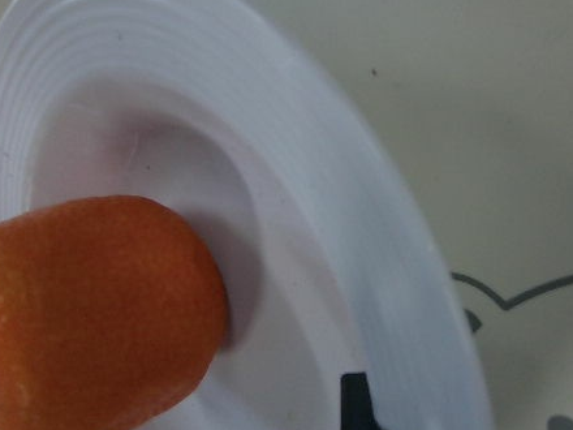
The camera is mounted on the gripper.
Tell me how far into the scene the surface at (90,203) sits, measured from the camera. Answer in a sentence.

From where the picture was taken, the surface at (90,203) is about 167 mm away.

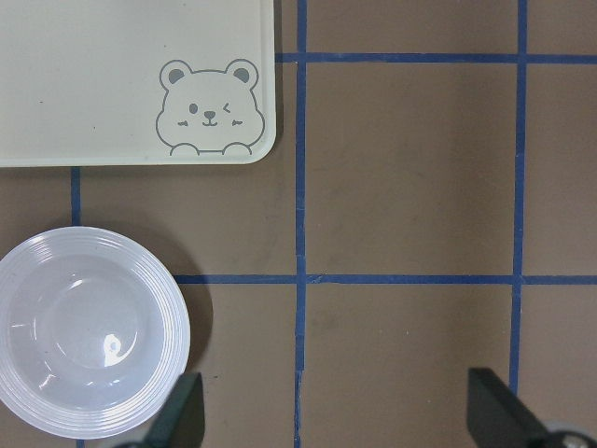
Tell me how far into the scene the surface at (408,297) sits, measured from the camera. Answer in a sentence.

From where the picture was taken, the surface at (408,297) is about 477 mm away.

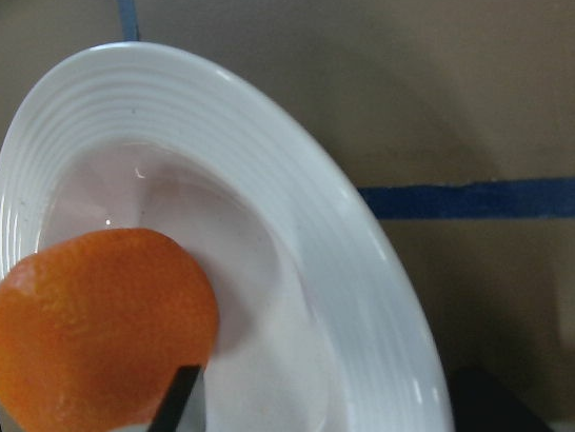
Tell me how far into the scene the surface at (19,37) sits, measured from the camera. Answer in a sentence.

From where the picture was taken, the surface at (19,37) is about 245 mm away.

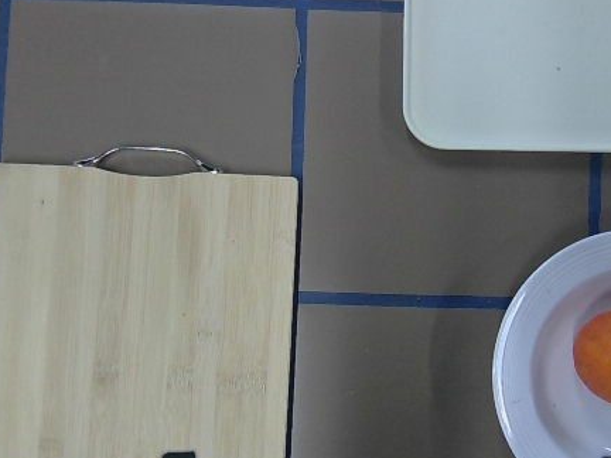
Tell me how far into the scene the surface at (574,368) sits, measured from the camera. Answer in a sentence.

From where the picture was taken, the surface at (574,368) is about 493 mm away.

